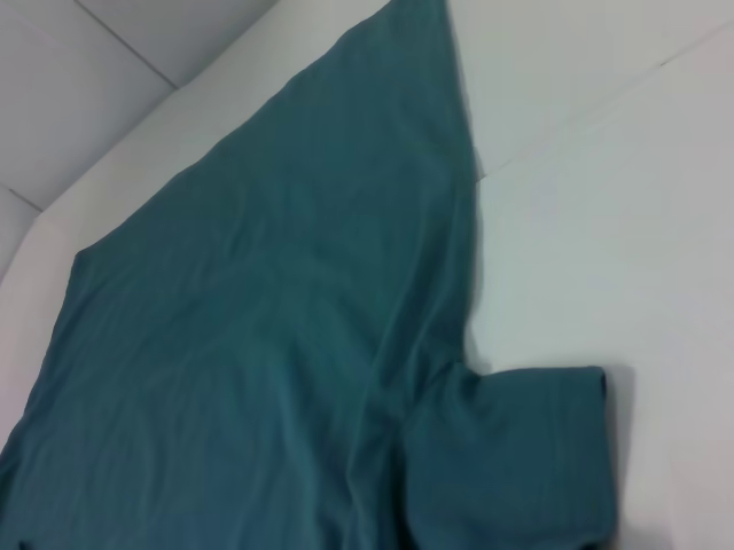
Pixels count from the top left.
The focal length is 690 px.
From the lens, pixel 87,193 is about 103 cm away.
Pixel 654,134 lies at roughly 31 cm from the camera.
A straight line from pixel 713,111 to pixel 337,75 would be 37 cm long.
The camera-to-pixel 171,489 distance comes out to 42 cm.
